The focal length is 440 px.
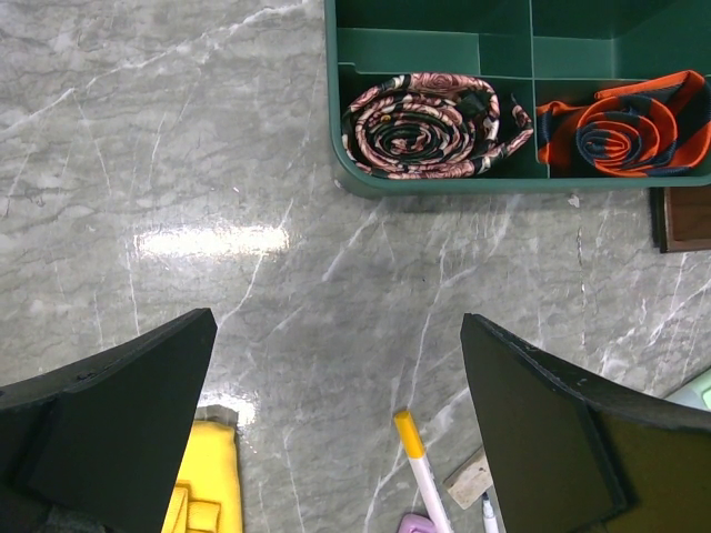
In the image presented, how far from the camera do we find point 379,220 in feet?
0.987

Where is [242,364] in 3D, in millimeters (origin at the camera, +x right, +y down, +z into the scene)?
(-74, 63, 288)

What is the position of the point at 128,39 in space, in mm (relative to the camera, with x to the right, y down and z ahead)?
(-144, -147, 274)

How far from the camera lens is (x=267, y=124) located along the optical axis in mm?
288

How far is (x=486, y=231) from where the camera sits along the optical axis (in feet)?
1.028

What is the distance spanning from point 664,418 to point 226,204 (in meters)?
0.265

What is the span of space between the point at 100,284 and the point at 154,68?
0.469 feet

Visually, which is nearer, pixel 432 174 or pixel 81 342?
pixel 432 174

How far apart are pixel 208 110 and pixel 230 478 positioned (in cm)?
23.6

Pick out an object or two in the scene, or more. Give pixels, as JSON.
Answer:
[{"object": "pink patterned tie roll", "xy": [428, 124]}]

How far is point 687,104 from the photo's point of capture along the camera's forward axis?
0.867 ft

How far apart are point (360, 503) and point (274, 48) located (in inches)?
12.47

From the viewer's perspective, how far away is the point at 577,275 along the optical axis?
1.068 feet

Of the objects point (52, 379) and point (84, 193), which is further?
point (84, 193)

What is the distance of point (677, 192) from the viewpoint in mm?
301

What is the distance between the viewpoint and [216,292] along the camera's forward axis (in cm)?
28.4

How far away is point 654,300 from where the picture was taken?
0.336 metres

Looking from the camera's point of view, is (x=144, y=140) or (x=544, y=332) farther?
(x=544, y=332)
